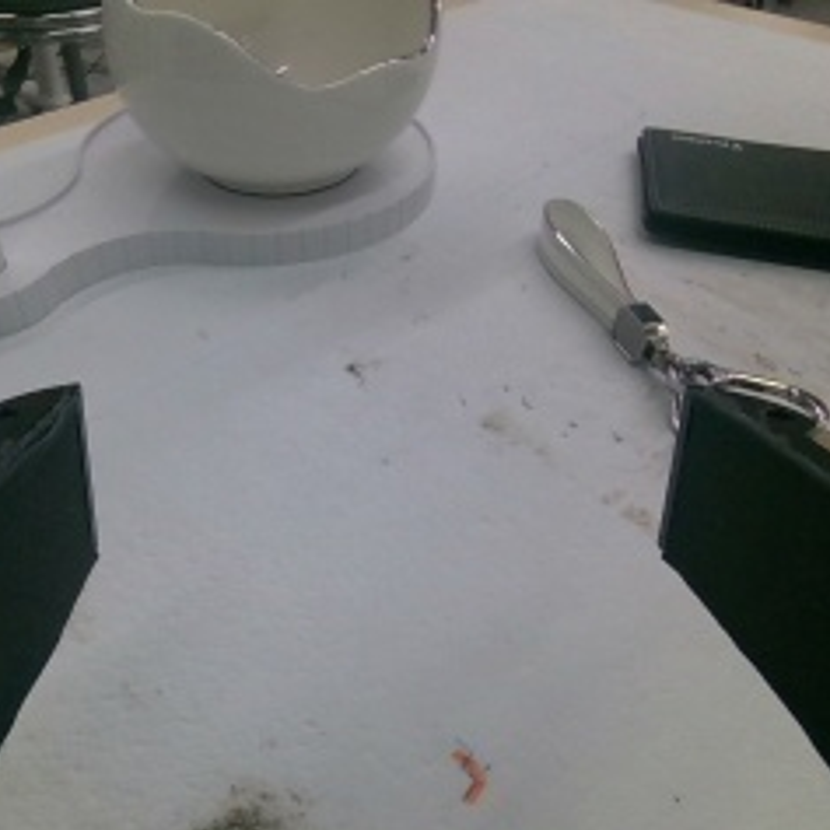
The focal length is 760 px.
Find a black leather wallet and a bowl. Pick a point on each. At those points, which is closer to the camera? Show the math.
Black leather wallet: pixel (768, 201), depth: about 32.2 cm
Bowl: pixel (271, 89), depth: about 26.6 cm
Depths: 26.6 < 32.2
Closer: bowl
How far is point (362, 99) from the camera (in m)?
0.279
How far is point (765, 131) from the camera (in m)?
0.408
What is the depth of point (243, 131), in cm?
27.9
